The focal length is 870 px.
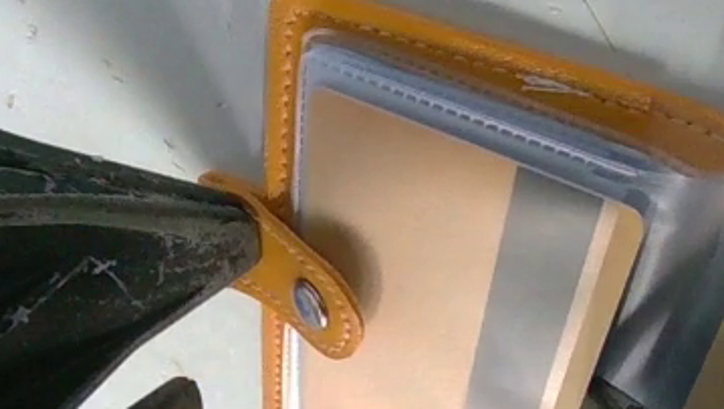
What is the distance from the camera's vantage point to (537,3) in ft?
0.390

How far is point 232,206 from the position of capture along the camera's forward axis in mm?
153

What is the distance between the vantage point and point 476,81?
12.4 centimetres

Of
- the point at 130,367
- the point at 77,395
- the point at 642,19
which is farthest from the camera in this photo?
the point at 130,367

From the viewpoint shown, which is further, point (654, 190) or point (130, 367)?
point (130, 367)

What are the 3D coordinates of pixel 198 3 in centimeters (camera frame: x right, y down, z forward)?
(-2.6, -3.2, 14.6)

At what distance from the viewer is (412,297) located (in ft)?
0.474

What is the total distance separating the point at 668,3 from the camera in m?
0.110

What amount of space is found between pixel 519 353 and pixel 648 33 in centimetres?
5.3

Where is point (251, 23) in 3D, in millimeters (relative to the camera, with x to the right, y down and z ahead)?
(-18, -29, 143)

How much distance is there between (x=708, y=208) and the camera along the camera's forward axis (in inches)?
4.55

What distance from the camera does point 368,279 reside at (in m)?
0.148

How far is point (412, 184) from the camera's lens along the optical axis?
13.4 cm

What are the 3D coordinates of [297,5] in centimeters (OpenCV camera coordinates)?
(-1.0, -3.0, 13.4)

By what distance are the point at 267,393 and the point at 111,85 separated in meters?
0.071

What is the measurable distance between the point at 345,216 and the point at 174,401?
4.1 cm

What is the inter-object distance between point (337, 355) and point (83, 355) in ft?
0.142

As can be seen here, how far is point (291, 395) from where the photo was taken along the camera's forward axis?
0.178 metres

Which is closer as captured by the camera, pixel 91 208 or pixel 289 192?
pixel 91 208

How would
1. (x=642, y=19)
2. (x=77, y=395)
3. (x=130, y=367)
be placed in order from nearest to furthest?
1. (x=642, y=19)
2. (x=77, y=395)
3. (x=130, y=367)

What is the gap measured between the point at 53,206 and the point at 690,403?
0.318 feet

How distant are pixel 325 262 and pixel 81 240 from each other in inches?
1.59

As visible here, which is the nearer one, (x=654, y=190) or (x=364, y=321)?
(x=654, y=190)
